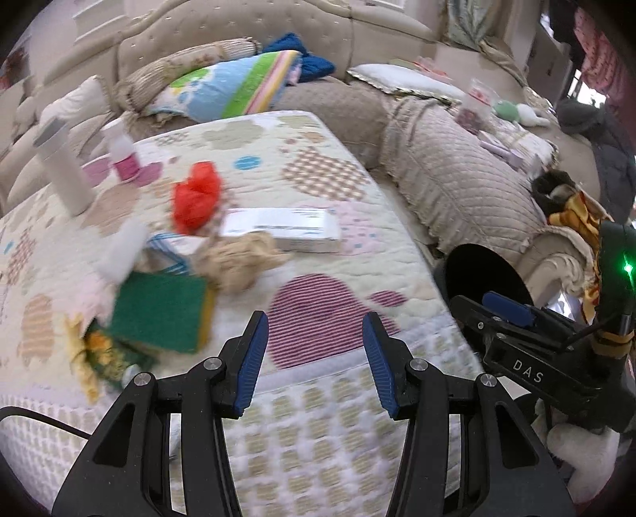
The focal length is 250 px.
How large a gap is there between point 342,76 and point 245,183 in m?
1.526

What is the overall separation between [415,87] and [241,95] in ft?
3.057

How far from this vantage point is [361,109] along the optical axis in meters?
0.939

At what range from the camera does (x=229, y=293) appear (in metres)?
0.221

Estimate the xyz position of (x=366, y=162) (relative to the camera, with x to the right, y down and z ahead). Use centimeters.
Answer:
(26.0, -48.9, 114.4)

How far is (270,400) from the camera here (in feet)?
0.557

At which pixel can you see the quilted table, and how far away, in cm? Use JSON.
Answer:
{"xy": [338, 268], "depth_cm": 24.9}

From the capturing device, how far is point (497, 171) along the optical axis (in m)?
0.640

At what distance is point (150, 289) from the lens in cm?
18.3

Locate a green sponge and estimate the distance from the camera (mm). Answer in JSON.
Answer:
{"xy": [159, 312], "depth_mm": 174}

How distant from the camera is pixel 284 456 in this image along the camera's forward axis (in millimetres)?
143

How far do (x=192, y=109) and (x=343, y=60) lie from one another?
1.098 meters

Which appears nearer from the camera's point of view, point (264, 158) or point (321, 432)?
point (321, 432)

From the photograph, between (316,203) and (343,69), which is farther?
(343,69)

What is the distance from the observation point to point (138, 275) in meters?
0.188

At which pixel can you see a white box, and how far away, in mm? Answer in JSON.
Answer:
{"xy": [282, 230], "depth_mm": 246}

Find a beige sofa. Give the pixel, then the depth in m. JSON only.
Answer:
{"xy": [457, 183], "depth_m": 0.730}

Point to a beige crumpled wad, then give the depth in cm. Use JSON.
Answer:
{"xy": [235, 265], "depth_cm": 19.7}

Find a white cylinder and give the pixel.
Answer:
[64,171]

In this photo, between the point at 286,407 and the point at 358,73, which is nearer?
the point at 286,407

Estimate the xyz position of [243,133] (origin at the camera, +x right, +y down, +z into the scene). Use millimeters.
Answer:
(-134, -235, 401)

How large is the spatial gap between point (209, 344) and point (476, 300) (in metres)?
0.422

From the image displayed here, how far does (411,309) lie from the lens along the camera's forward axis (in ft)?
0.747
